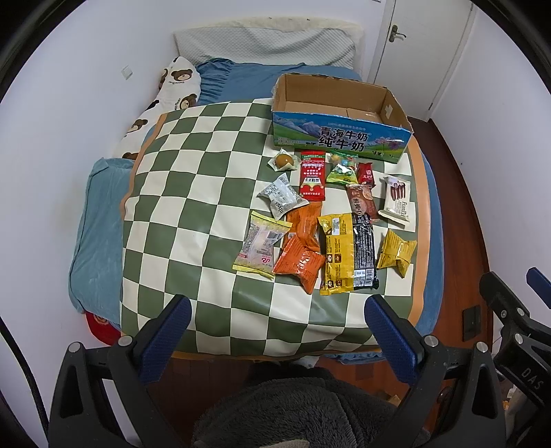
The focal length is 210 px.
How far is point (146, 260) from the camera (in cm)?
38.8
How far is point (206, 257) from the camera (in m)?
0.381
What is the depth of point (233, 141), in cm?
44.9
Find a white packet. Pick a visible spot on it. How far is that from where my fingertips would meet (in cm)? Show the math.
Where the fingertips would meet: at (274, 288), depth: about 13.1 cm
White packet: at (284, 198), depth: about 39.5 cm
Forward = object depth - fingertip depth = 39.5 - 13.1 = 26.4 cm
Right of the fingertips: about 1.8 cm
Down from the fingertips: about -10.0 cm
Straight-line distance = sqrt(forward^2 + right^2 + down^2) = sqrt(26.4^2 + 1.8^2 + (-10.0)^2) = 28.3 cm
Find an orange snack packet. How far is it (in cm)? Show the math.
Location: (297, 260)
Edge pixels: (281, 251), (317, 273)
Size in the image = sqrt((317 - 281)^2 + (273 - 251)^2) = 42 px
Actual size: about 7.4 cm
Distance = focal length * actual size / size in the image = 210 * 7.4 / 42 = 37.0 cm
